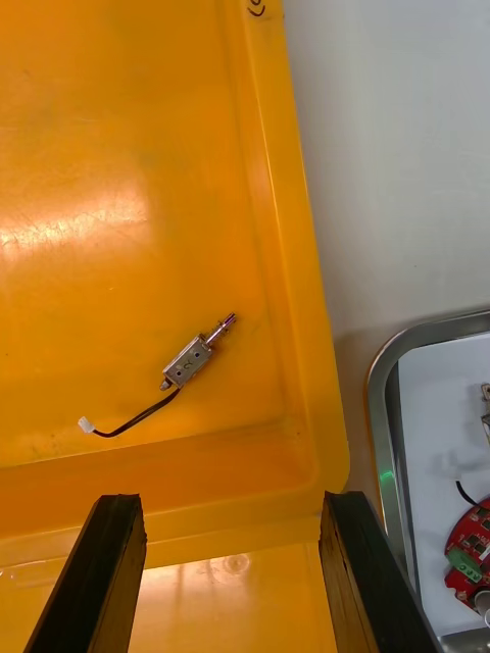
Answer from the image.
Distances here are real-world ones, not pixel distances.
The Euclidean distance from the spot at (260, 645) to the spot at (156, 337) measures 232mm.
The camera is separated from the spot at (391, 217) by 234mm.
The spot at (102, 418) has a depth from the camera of 249mm.
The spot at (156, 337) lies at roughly 242mm from the camera.
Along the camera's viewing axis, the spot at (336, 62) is 220mm out.
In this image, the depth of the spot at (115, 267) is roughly 235mm.
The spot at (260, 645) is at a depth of 279mm.
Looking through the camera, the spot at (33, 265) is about 234mm away.
